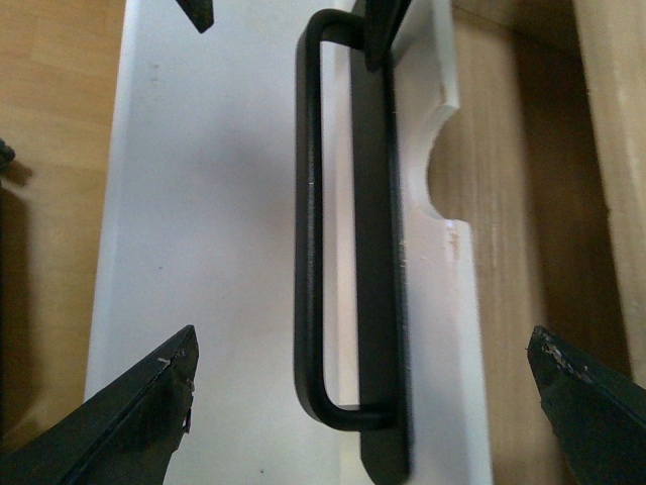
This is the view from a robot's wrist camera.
Operator: My hand camera: how far up or down to the bar at 307,221 from my aim in centimeters? Reply in plain English.
Robot: In the eye-in-hand camera, the up/down gap between the gripper's aim and the bar at 307,221 is 0.7cm up.
Operator: Figure out whether the bar at 307,221 lies left or right of the hand. Reply in plain English.
Robot: In the photo, the bar at 307,221 is found to the left of the gripper.
Operator: Quick one: depth of the bar at 307,221 in centimeters? Reply in plain English.
Robot: Seen from the camera, the bar at 307,221 lies at a depth of 14.1cm.
